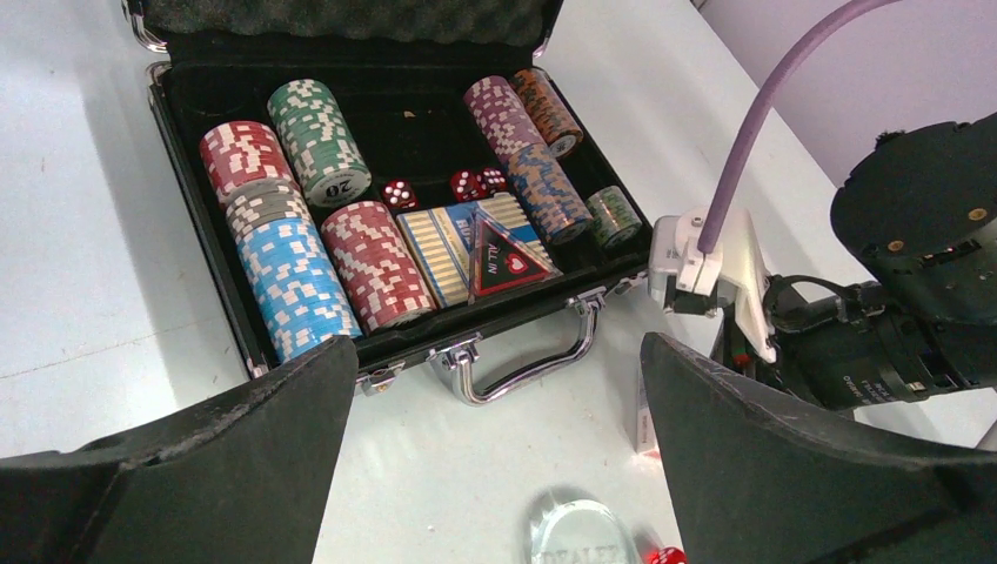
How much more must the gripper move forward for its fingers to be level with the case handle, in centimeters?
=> 5.9
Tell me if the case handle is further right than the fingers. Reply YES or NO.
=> NO
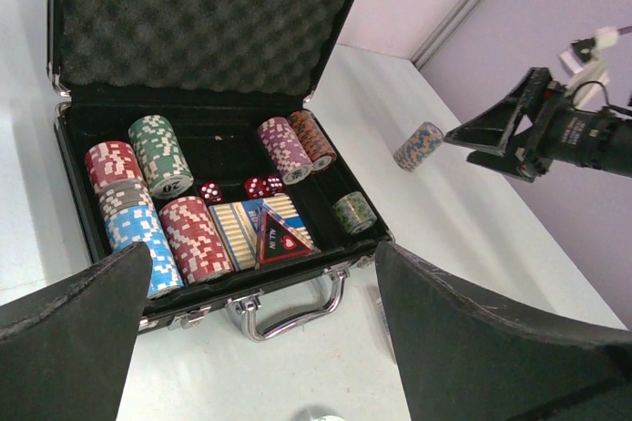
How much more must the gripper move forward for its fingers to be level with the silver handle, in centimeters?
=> 4.8
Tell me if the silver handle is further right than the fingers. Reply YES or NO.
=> NO
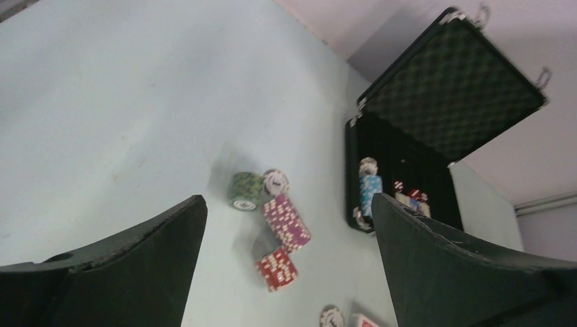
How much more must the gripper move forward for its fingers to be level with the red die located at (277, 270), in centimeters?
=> 3.2
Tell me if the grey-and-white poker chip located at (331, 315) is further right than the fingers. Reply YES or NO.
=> YES
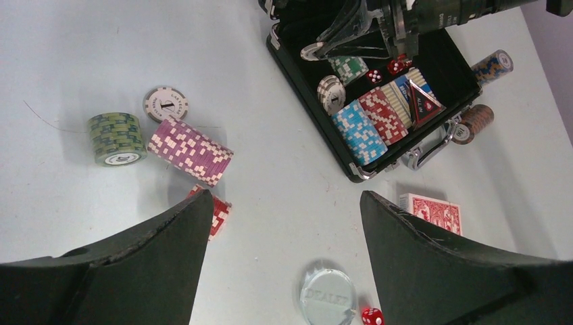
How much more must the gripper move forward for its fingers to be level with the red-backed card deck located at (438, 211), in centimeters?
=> 10.7
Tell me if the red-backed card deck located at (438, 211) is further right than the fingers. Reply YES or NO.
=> YES
